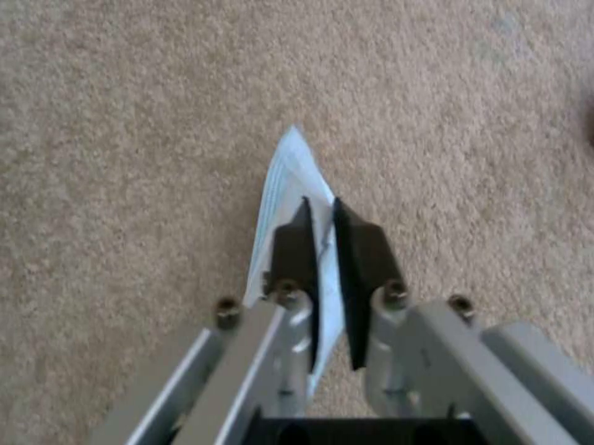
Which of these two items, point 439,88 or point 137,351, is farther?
point 439,88

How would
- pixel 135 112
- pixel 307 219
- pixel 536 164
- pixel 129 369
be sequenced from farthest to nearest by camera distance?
1. pixel 536 164
2. pixel 135 112
3. pixel 129 369
4. pixel 307 219

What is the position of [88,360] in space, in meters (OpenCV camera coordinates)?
(-0.108, 0.053, 0.152)

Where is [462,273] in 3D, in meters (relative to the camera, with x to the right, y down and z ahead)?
(0.107, 0.026, 0.195)

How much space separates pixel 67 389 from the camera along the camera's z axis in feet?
0.484

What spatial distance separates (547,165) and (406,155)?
112mm

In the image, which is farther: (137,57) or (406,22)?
(406,22)

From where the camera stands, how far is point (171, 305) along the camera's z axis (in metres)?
0.166

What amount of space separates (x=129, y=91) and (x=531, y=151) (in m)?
0.288

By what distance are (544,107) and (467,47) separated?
2.77 inches

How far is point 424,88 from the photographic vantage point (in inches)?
8.98

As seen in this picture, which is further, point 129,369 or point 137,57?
point 137,57

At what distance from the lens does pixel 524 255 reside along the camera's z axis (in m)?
0.203

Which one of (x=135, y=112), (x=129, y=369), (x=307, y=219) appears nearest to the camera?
(x=307, y=219)

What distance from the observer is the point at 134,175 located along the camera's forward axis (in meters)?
0.179

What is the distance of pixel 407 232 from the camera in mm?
201

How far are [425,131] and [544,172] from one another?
9.4 centimetres

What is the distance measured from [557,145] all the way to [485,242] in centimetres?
9.6

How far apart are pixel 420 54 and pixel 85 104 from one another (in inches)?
9.24

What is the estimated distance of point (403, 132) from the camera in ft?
0.715

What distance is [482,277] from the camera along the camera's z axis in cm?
19.6

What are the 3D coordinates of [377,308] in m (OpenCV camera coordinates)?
(0.023, 0.019, 0.088)

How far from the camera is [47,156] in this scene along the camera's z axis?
0.564ft
